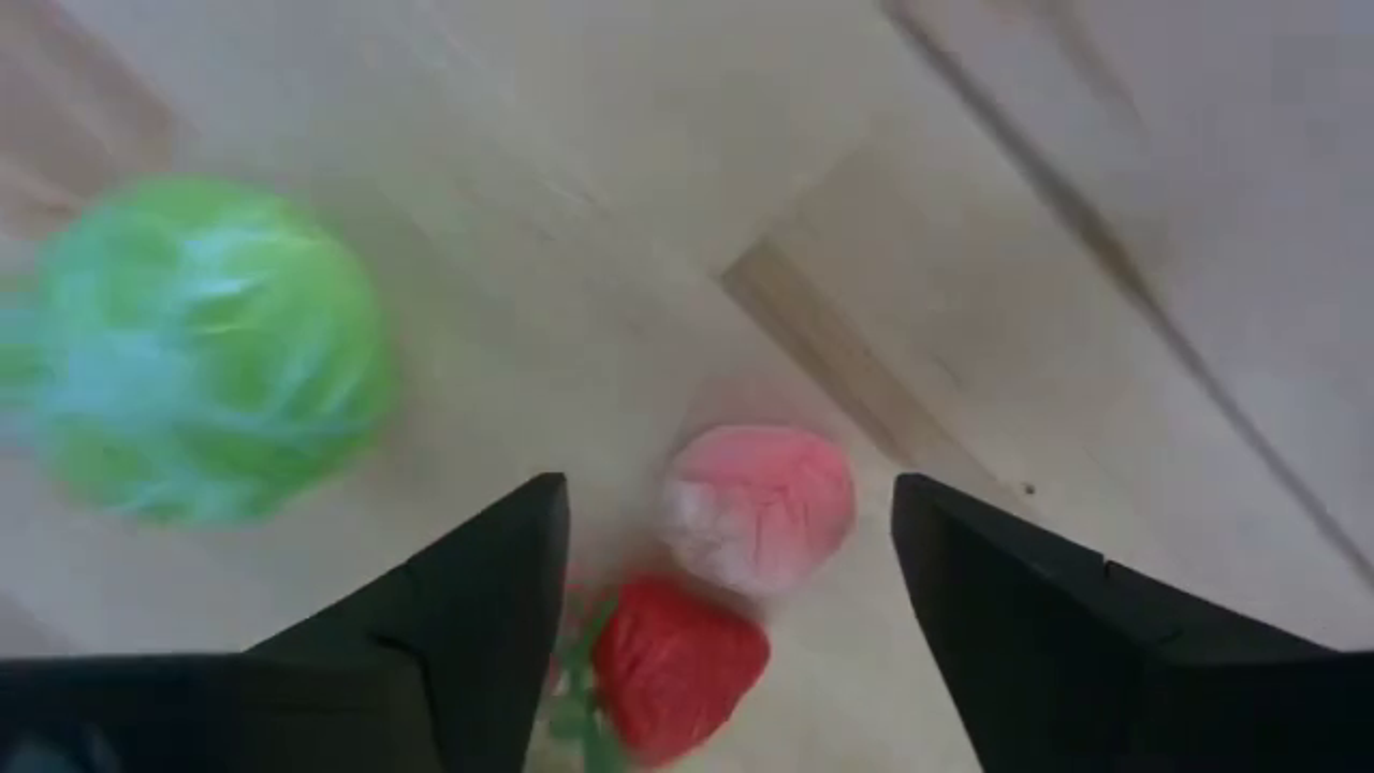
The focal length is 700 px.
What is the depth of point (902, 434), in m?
0.119
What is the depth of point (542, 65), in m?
0.105
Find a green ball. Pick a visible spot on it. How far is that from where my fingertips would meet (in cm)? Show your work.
Where the fingertips would meet: pixel (752, 508), depth: about 10.9 cm
Green ball: pixel (194, 376), depth: about 8.8 cm
Ahead = object depth - fingertip depth = 8.8 - 10.9 = -2.1 cm
Right of the fingertips: about -7.3 cm
Down from the fingertips: about -2.0 cm
Distance = sqrt(ahead^2 + right^2 + down^2) = sqrt((-2.1)^2 + (-7.3)^2 + (-2.0)^2) = 7.9 cm
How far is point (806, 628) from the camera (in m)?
0.139
